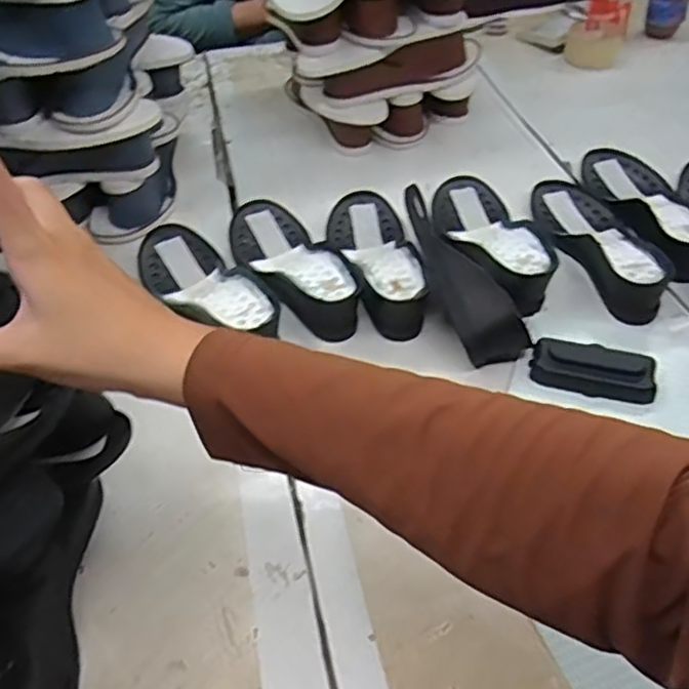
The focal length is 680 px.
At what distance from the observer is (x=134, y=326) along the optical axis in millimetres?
330

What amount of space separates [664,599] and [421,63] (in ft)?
2.56

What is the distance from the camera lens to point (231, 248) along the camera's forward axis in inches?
30.97

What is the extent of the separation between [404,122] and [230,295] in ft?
1.41

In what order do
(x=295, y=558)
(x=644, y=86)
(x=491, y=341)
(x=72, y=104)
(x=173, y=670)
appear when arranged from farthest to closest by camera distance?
(x=644, y=86) > (x=72, y=104) > (x=491, y=341) > (x=295, y=558) > (x=173, y=670)

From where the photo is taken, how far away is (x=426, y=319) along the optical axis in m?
0.70

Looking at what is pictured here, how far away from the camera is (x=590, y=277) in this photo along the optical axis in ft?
2.45

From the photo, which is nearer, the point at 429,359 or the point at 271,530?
the point at 271,530

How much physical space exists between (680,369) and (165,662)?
0.51m

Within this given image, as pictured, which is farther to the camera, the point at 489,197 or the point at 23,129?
the point at 489,197

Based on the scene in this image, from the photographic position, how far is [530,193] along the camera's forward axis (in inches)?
33.08

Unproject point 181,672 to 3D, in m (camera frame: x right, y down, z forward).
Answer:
(-0.111, 0.224, 0.467)

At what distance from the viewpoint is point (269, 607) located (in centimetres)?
49.6

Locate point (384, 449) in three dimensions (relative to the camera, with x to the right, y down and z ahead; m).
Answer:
(0.018, 0.047, 0.307)

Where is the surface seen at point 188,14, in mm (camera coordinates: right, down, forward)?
(-308, -650, 1347)

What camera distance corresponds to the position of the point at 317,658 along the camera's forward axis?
1.535 feet

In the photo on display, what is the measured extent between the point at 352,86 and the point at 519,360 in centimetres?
46.4

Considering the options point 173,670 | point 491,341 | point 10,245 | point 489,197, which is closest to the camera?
point 10,245

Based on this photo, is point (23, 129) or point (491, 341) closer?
point (491, 341)

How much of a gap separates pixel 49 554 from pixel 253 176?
1.946 feet

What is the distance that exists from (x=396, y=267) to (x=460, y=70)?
406 mm

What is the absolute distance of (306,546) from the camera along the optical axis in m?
0.52

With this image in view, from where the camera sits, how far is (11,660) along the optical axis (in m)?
0.39
